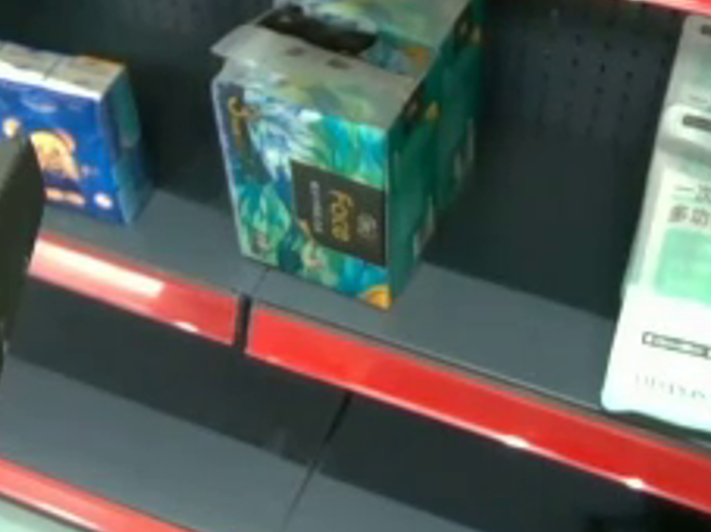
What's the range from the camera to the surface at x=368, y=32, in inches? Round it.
approximately 27 inches
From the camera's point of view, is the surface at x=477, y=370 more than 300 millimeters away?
yep
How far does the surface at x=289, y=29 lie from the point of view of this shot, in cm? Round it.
approximately 69 centimeters
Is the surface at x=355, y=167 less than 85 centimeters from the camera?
yep
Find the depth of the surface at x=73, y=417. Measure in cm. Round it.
approximately 107 centimeters
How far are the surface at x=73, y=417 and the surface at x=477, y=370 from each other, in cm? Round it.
approximately 52 centimeters
